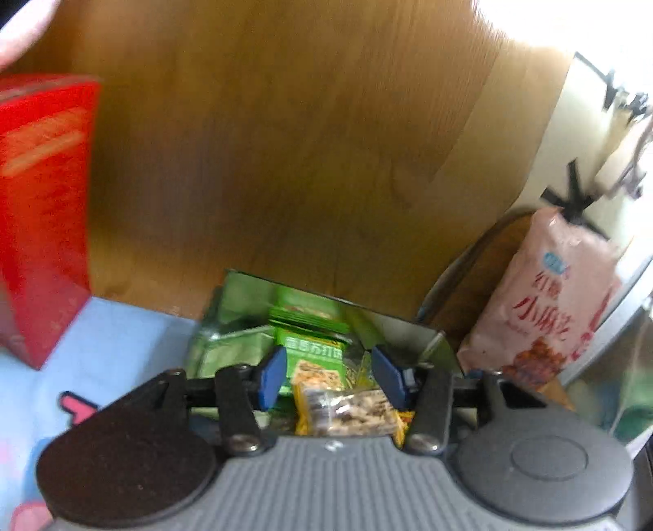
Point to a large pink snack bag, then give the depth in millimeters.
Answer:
(550,297), 269 millimeters

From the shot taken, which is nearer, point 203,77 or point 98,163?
point 203,77

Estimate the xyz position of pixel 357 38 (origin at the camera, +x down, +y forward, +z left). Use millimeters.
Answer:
(-165, 159, -16)

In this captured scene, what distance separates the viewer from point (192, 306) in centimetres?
27.0

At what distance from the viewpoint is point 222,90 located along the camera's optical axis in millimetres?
173

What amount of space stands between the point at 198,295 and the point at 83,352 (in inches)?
5.04

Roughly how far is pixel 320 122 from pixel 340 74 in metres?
0.039

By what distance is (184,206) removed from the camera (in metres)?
0.229

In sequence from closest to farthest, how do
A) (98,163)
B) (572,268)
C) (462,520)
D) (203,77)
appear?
(462,520)
(203,77)
(98,163)
(572,268)

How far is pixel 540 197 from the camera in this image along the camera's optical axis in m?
0.285

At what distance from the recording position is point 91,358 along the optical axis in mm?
181

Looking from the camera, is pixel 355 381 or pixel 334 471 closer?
pixel 334 471

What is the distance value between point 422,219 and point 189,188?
0.669ft

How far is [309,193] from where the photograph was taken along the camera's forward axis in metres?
0.237

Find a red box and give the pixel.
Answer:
(41, 213)

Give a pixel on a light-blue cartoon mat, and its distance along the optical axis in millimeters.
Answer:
[109,347], 198 millimeters

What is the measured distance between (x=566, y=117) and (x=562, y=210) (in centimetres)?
11.8

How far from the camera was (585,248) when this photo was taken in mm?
269

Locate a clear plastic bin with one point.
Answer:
(412, 331)

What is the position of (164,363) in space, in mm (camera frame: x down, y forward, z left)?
(68, 215, 140)

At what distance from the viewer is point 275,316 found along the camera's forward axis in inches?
10.13
